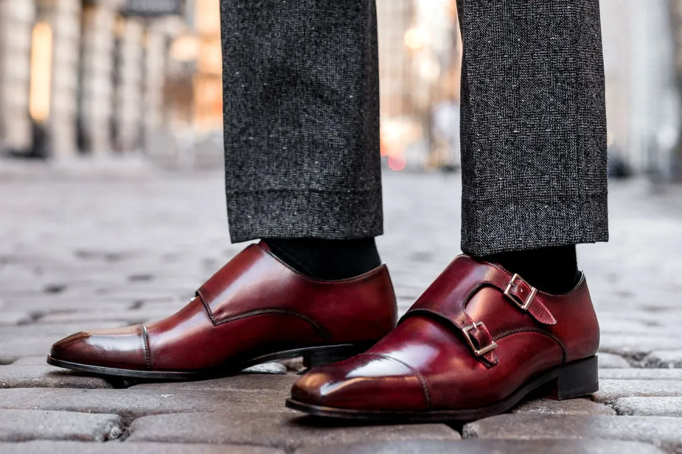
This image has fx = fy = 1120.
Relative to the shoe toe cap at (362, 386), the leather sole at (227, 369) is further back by 15.2cm.
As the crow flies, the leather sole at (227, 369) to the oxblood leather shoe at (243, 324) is 4.5cm.
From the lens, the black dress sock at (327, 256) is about 96.6cm away.
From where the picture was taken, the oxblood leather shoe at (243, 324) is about 92.8cm away.
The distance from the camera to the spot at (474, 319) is 84.5cm.
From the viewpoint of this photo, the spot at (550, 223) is 86.2cm away.
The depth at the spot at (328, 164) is 94.8cm.
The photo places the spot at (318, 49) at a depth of 94.7cm.
